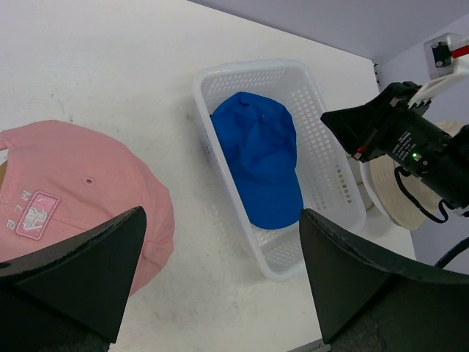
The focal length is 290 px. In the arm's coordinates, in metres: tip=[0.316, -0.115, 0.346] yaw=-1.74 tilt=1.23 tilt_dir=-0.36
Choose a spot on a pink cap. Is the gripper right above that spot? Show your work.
Pink cap: pixel (72, 177)
Spot straight below the gripper: (161, 233)
Offset right in the image ≈ -0.073 m
Offset up in the image ≈ 0.031 m
Image right, in the arm's axes = (cos(yaw), sin(yaw)) = (cos(-1.74), sin(-1.74)) = (-0.168, -0.986)
Image up, in the arm's axes = (-sin(yaw), cos(yaw)) = (0.986, -0.168)
Move = offset right × image right + offset up × image up = -0.073 × (-0.168, -0.986) + 0.031 × (0.986, -0.168) = (0.043, 0.067) m
New position = tip + move = (0.316, -0.115) + (0.043, 0.067) = (0.359, -0.048) m
Distance to move = √(0.043² + 0.067²) = 0.080 m
Lined up (within 0.02 m)? 0.080 ≥ 0.02, so no
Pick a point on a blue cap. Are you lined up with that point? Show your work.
Blue cap: pixel (254, 128)
Spot straight below the gripper: (161, 233)
Offset right in the image ≈ 0.181 m
Offset up in the image ≈ 0.202 m
Image right, in the arm's axes = (cos(yaw), sin(yaw)) = (cos(-1.74), sin(-1.74)) = (-0.168, -0.986)
Image up, in the arm's axes = (-sin(yaw), cos(yaw)) = (0.986, -0.168)
Move = offset right × image right + offset up × image up = 0.181 × (-0.168, -0.986) + 0.202 × (0.986, -0.168) = (0.169, -0.212) m
New position = tip + move = (0.316, -0.115) + (0.169, -0.212) = (0.485, -0.327) m
Distance to move = √(0.169² + (-0.212)²) = 0.271 m
Lined up (within 0.02 m)? 0.271 ≥ 0.02, so no
